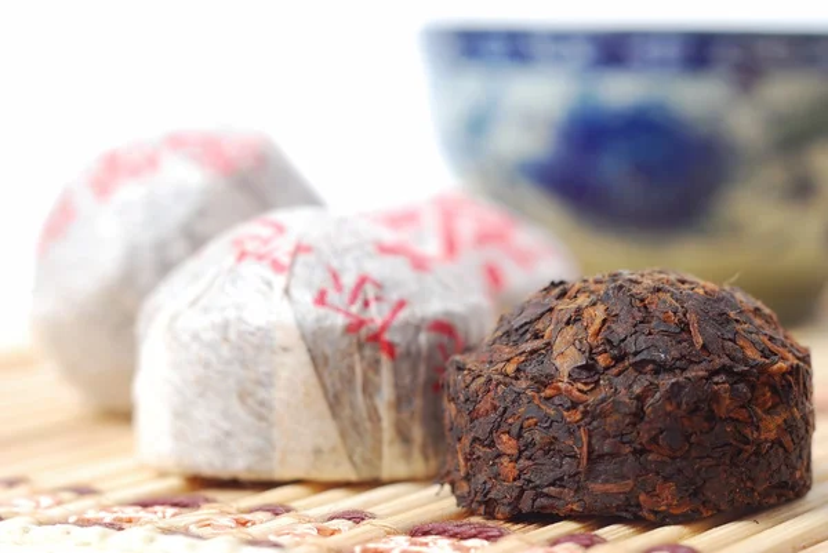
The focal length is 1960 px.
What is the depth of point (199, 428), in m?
0.173
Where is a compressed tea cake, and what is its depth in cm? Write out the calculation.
Pixel: (631, 403)
Edge pixels: (446, 414), (810, 392)
Size in pixels = sqrt((810 - 446)**2 + (414 - 392)**2) = 365 px
Actual size ~ 2.9 cm
Depth = focal length * actual size / size in pixels = 1960 * 2.9 / 365 = 15.6 cm
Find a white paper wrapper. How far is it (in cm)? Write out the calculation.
Pixel: (301, 355)
Edge pixels: (135, 382), (489, 322)
Size in pixels = sqrt((489 - 135)**2 + (382 - 322)**2) = 359 px
Actual size ~ 3.1 cm
Depth = focal length * actual size / size in pixels = 1960 * 3.1 / 359 = 16.9 cm
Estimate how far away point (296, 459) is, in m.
0.170
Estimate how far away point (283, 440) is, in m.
0.170
